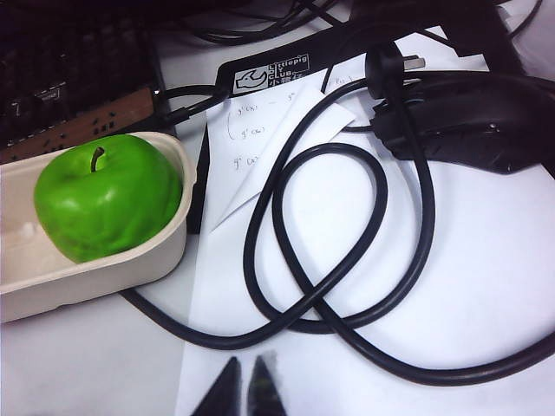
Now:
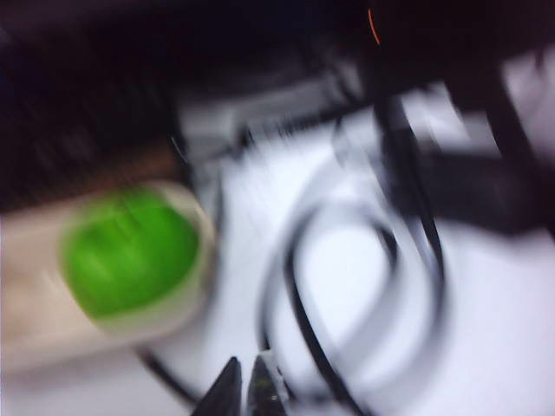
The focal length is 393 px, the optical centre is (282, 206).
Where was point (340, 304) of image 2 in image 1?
[325, 237]
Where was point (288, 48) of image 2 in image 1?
out of view
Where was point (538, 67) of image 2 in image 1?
out of view
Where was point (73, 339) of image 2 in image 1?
[51, 282]
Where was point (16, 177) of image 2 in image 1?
out of view
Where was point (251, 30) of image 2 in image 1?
out of view
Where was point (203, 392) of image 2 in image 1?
[190, 328]
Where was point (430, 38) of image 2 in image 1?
out of view
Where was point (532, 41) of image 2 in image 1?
out of view
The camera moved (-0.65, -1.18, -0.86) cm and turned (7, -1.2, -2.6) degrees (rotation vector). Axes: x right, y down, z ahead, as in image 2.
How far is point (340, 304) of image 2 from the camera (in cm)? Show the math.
Match in image 1: (325, 237)
Lens distortion: small
Corrected for the turn = (325, 237) rotated by (-7, 1.2, 2.6) degrees = (332, 288)
Parallax in y = 288 - 304 = -16 px
Pixels from centre = 288 - 206 = 82 px
Depth = (focal length · move down - pixels from centre · move ahead) / parallax = (393 · (-1.18) - 82 · (-0.86)) / (-16) = (-463.74 - (-70.52)) / (-16) = -393.22 / (-16) = 24.6 cm
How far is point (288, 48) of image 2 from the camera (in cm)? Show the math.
Match in image 1: out of view, so can't triangulate
Depth by eye ≈ 49.5 cm
